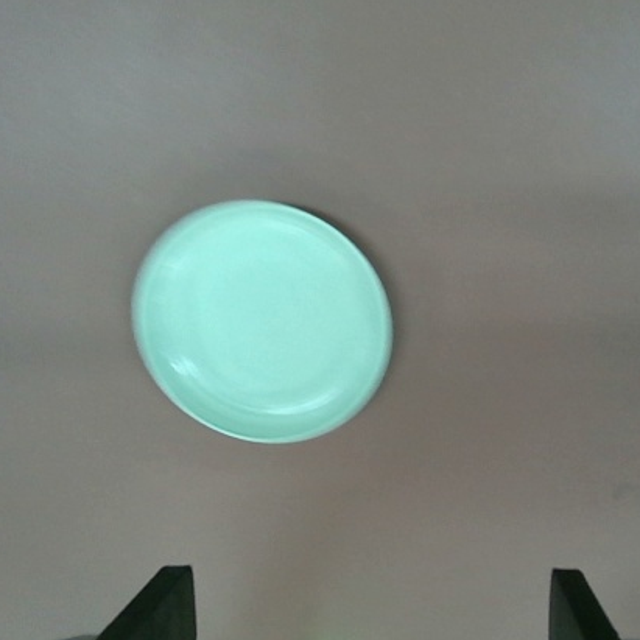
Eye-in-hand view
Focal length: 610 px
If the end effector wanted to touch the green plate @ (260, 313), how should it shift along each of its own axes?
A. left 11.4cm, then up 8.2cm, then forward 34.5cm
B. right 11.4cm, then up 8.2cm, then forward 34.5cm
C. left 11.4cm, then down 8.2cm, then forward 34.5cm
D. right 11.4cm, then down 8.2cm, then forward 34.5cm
A

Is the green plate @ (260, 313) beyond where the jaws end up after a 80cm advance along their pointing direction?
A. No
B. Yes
A

